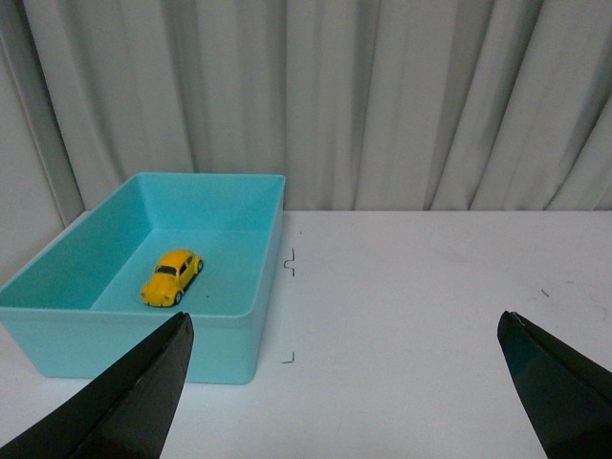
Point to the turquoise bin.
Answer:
[225,335]

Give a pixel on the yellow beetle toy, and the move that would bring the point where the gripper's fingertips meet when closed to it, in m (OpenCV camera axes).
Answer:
(173, 275), offset (-0.170, 0.028, 0.362)

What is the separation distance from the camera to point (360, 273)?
547 mm

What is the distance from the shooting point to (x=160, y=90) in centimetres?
53.3

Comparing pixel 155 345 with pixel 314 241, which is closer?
pixel 155 345

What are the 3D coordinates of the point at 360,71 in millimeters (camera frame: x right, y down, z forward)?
(77, -231, 537)

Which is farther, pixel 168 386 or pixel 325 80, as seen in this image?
pixel 325 80

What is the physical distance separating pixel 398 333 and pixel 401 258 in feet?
0.525

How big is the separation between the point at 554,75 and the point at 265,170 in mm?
440

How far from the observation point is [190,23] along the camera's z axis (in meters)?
0.502

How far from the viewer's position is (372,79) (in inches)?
21.02

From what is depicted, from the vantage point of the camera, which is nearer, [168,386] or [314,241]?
[168,386]

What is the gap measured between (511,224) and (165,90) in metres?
0.615

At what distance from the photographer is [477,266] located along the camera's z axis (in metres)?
0.570

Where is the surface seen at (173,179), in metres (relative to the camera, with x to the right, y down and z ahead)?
(-0.197, -0.083, 0.567)

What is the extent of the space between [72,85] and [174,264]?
30.0cm

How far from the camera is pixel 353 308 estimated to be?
485mm

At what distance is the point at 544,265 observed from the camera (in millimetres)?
574

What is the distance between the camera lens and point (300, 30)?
19.58 inches
